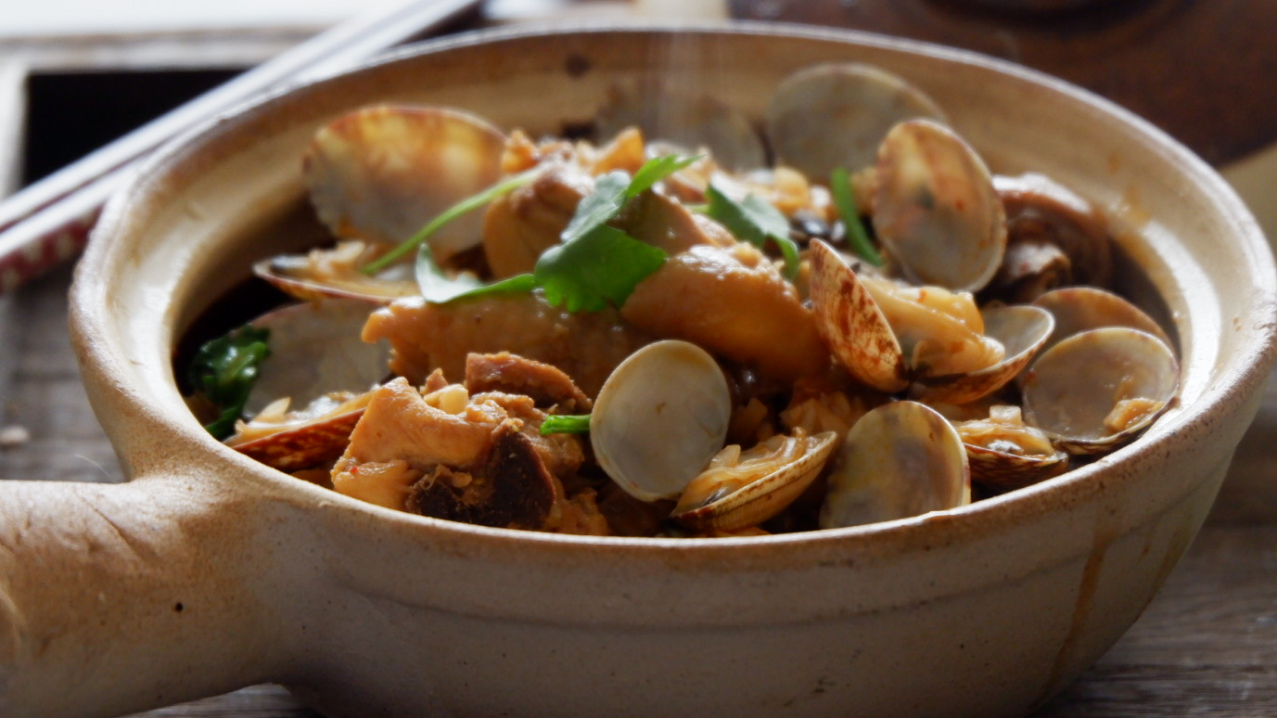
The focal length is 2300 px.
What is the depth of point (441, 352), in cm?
35.8
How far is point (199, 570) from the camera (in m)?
0.309
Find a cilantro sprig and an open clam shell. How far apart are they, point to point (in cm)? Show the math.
Cilantro sprig: pixel (565, 263), depth ≈ 35.2 cm
Open clam shell: pixel (402, 173), depth ≈ 40.7 cm
Offset in the image plane ≈ 3.6 cm
Depth offset = 40.7 - 35.2 = 5.5 cm
Total distance = sqrt(offset in the image plane^2 + depth offset^2) = sqrt(3.6^2 + 5.5^2) = 6.6 cm
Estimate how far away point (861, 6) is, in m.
0.471
